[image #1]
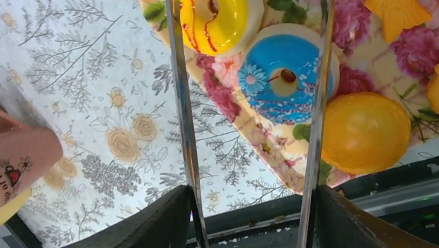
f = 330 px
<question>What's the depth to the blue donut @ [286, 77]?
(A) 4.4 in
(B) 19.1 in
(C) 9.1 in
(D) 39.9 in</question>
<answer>(C) 9.1 in</answer>
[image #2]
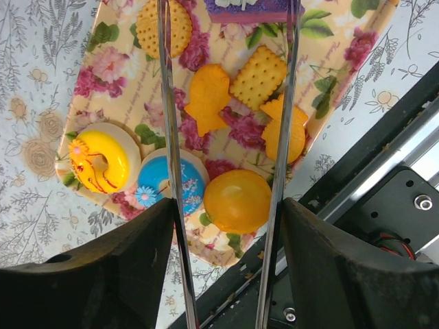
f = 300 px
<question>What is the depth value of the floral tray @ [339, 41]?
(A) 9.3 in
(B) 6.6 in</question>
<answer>(A) 9.3 in</answer>
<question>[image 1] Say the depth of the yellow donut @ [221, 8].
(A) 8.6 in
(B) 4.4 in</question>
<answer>(A) 8.6 in</answer>
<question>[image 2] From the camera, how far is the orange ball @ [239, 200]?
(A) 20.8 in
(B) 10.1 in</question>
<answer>(B) 10.1 in</answer>
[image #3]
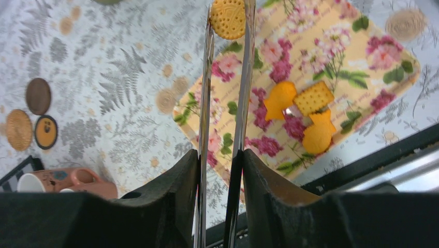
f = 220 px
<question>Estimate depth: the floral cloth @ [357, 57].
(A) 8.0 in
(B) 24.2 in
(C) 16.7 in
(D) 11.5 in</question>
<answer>(D) 11.5 in</answer>
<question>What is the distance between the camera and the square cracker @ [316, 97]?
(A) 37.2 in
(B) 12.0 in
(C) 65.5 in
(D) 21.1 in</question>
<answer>(B) 12.0 in</answer>
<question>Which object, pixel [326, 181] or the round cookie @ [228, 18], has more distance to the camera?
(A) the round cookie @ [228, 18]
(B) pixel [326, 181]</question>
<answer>(B) pixel [326, 181]</answer>
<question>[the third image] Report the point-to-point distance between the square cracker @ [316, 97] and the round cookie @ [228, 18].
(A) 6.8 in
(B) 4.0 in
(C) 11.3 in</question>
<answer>(A) 6.8 in</answer>
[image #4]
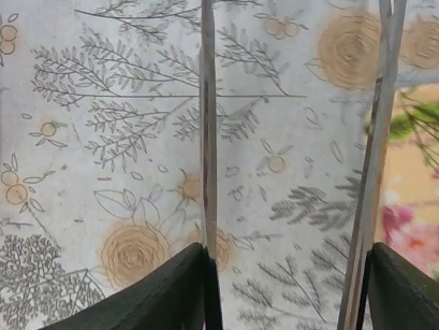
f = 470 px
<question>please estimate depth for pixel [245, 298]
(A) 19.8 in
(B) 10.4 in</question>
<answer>(B) 10.4 in</answer>
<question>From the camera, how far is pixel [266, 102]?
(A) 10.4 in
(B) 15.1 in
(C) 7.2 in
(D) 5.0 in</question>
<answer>(A) 10.4 in</answer>
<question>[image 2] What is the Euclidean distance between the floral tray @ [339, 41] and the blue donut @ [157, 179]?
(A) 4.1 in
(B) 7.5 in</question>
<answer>(B) 7.5 in</answer>
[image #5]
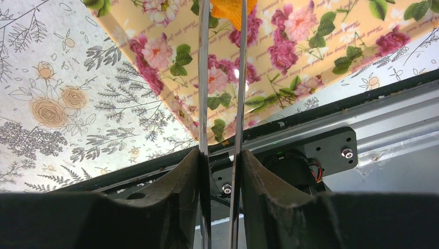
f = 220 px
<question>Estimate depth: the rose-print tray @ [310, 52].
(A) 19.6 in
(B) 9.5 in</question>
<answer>(B) 9.5 in</answer>
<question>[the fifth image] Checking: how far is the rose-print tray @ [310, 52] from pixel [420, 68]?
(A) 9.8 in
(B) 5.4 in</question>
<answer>(B) 5.4 in</answer>
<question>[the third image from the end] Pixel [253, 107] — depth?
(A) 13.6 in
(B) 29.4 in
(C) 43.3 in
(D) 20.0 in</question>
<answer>(A) 13.6 in</answer>
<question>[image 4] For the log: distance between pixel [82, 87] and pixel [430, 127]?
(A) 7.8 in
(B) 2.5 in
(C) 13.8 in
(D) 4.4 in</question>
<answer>(A) 7.8 in</answer>
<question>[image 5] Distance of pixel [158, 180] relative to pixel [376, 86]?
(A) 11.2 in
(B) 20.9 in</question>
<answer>(A) 11.2 in</answer>
